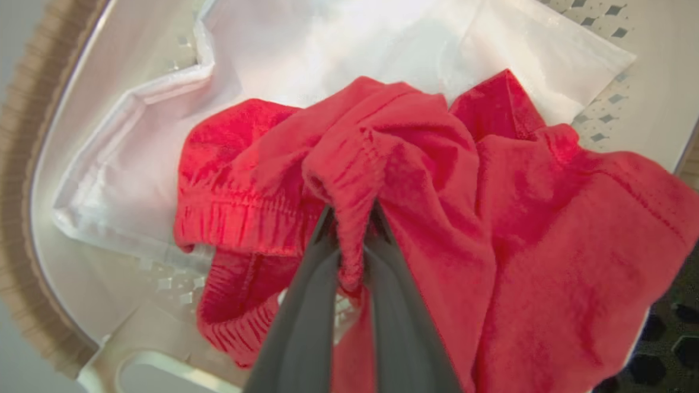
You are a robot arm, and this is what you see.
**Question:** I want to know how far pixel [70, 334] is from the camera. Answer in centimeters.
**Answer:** Roughly 9.2 cm.

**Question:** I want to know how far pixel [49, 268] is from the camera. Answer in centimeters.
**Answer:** Roughly 9.5 cm.

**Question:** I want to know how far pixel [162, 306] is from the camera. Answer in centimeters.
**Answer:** Roughly 12.6 cm.

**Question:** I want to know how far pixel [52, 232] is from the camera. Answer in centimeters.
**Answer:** Roughly 9.9 cm.

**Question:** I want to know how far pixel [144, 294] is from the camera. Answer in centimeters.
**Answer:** Roughly 12.3 cm.

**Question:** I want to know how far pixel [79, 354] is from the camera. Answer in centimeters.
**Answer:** Roughly 9.1 cm.

